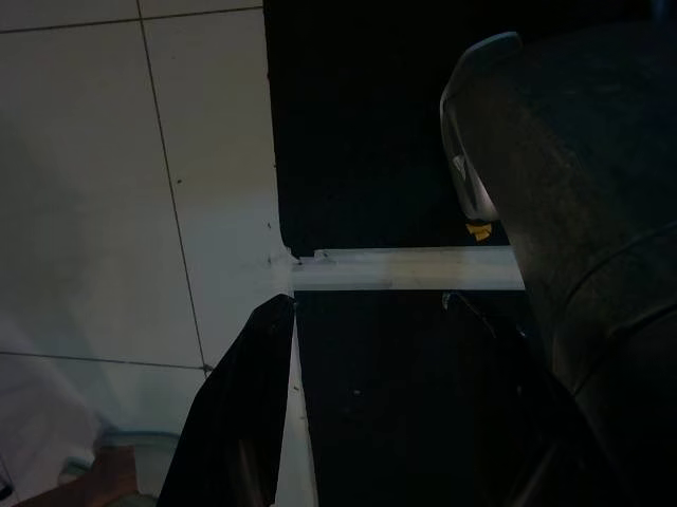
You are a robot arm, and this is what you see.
For this image, determine the depth of the white tape strip near x=408, y=270.
=> roughly 53.9 centimetres
Checking: how far is point x=289, y=51 from my camera right now?
=> roughly 48.7 centimetres
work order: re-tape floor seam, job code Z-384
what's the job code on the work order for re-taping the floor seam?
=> the job code is Z-384.
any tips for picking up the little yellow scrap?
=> pinch it gently by an edge
Looking at this photo, what's the depth of point x=221, y=297?
=> roughly 62.0 centimetres
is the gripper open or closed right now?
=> it's open, with a wide gap between the two black fingers.
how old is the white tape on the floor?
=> i can't tell the tape's age from a photo.
